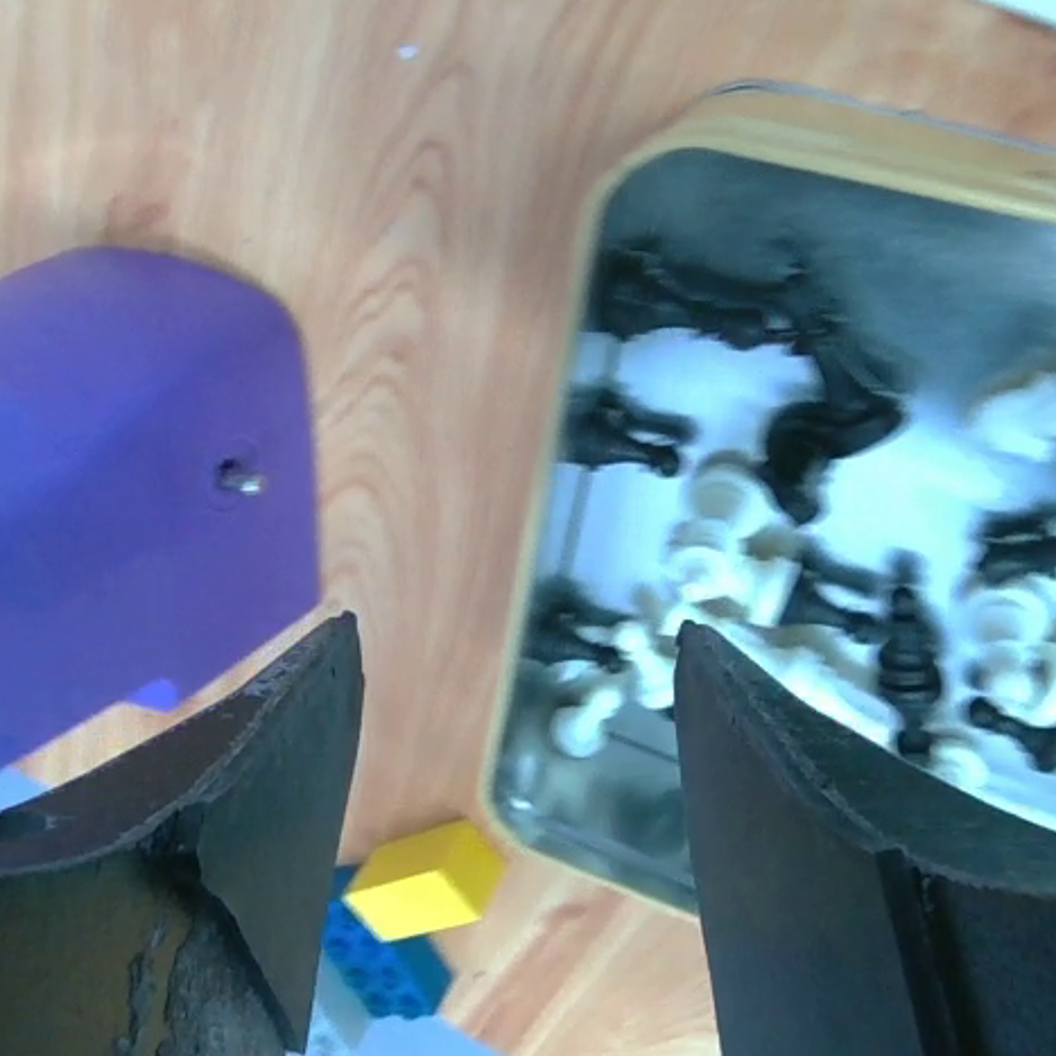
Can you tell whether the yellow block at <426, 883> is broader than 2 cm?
yes
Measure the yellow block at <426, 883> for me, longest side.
About 5.8 cm, I think.
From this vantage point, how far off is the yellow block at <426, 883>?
Estimated at 33.0 cm.
